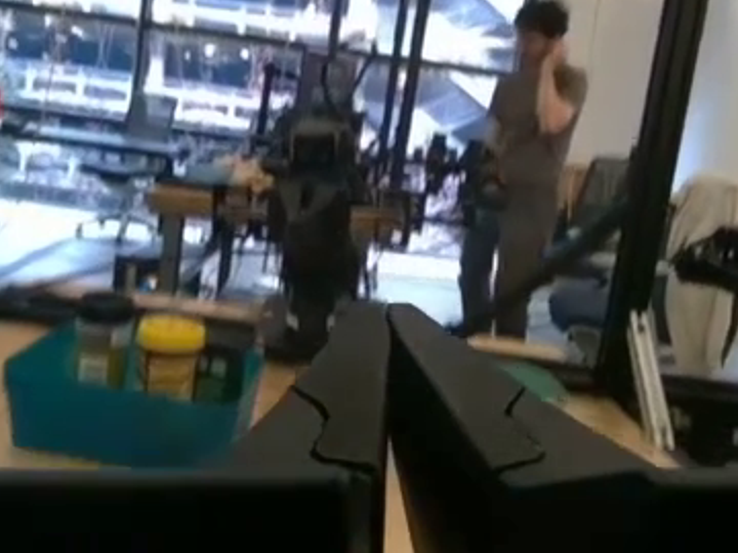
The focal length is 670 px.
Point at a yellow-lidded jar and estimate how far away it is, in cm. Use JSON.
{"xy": [171, 334], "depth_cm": 48.3}
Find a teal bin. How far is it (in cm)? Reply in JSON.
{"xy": [74, 418], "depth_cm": 48.7}
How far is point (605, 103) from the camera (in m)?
4.146
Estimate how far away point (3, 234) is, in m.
4.271
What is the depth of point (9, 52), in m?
4.309
